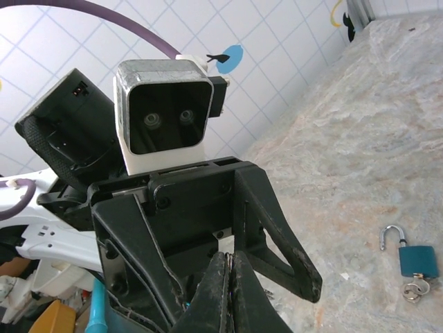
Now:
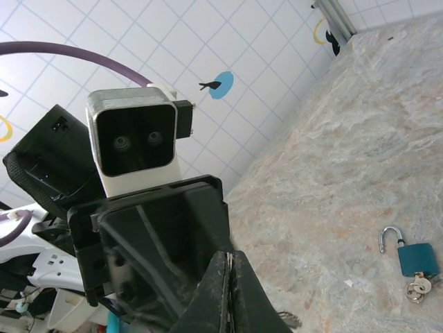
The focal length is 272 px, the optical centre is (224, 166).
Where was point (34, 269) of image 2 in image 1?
[23, 239]
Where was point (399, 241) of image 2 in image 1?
[401, 240]
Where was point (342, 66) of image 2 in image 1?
[356, 54]
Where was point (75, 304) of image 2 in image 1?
[61, 269]
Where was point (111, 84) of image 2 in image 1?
[113, 45]
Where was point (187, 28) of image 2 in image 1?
out of view
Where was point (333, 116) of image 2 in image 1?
[343, 106]
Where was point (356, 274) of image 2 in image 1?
[354, 268]
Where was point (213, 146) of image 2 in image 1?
[214, 123]
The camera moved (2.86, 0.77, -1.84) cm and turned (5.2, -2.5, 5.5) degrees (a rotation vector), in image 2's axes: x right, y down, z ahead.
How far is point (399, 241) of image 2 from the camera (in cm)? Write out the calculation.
In image 1: (401, 240)
Lens distortion: small
Corrected for the turn = (401, 240) rotated by (-5.2, 2.5, -5.5) degrees = (432, 251)
Shift in x = 432 - 399 = 33 px
Pixels from centre = 432 - 224 = 208 px
Depth = (focal length * move right - pixels from centre * move ahead) / shift = (272 * 2.86 - 208 * (-1.84)) / 33 = (777.92 - (-382.72)) / 33 = 1160.64 / 33 = 35.2 cm
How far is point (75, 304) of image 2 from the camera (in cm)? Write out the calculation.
In image 1: (61, 269)
Lens distortion: small
Corrected for the turn = (61, 269) rotated by (-5.2, 2.5, -5.5) degrees = (82, 310)
Shift in x = 82 - 75 = 7 px, too small to triangulate
Depth ≈ 76.4 cm
